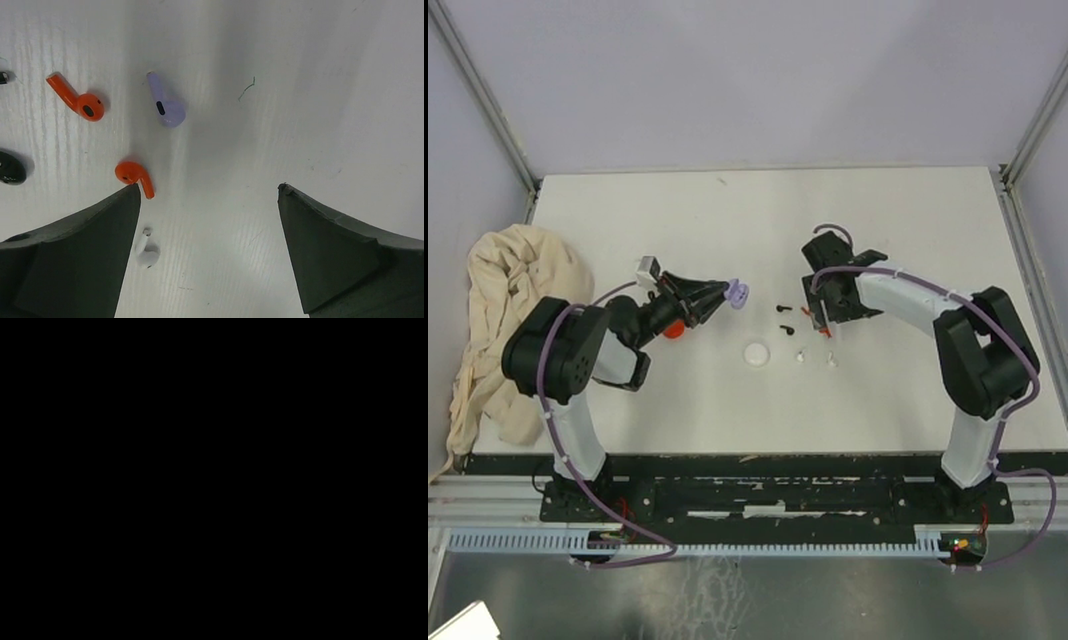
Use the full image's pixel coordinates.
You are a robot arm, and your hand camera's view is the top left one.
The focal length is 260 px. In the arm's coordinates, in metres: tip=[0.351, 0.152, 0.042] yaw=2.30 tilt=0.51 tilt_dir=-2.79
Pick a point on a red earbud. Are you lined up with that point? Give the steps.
Red earbud: at (134, 173)
Spot straight below the gripper: (199, 166)
Gap right in the picture ≈ -0.043 m
Gap up in the picture ≈ 0.003 m
Picture right, in the arm's axes = (cos(yaw), sin(yaw)) = (cos(2.30), sin(2.30)) = (-0.666, 0.746)
Picture up, in the arm's axes = (-sin(yaw), cos(yaw)) = (-0.746, -0.666)
Move = gap right · picture right + gap up · picture up = -0.043 · (-0.666, 0.746) + 0.003 · (-0.746, -0.666) = (0.026, -0.034) m
Goal = tip + move = (0.351, 0.152) + (0.026, -0.034) = (0.377, 0.118) m
Length of the move = √(0.026² + (-0.034)²) = 0.043 m
Lined up (within 0.02 m)? 0.043 ≥ 0.02, so no
